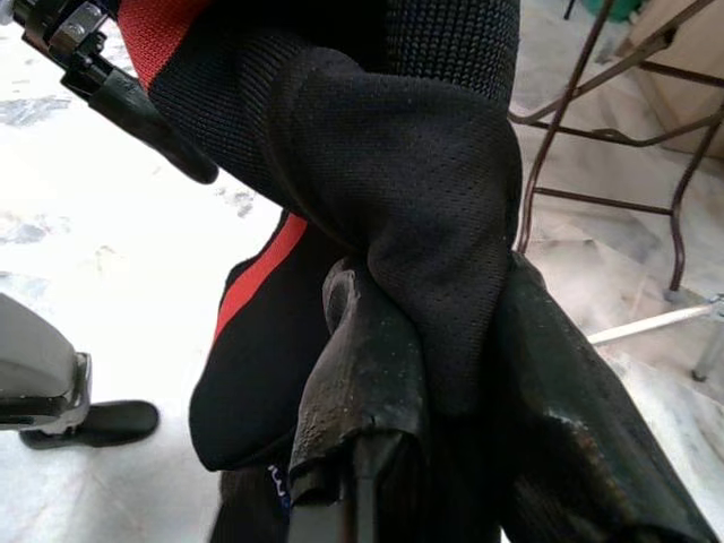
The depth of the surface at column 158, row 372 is 0.815 m.
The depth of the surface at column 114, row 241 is 0.939 m.
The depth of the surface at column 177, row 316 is 0.879 m.
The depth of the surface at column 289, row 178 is 0.079 m.
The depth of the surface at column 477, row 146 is 0.065 m.
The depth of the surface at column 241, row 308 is 0.149 m.
